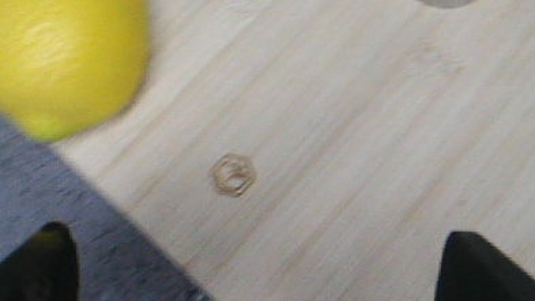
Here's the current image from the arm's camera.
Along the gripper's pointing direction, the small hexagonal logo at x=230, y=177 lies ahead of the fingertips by 13.5 centimetres.
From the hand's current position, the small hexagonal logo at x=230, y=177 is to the left.
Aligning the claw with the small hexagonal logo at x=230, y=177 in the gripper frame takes 1.0 centimetres left and 5.4 centimetres down.
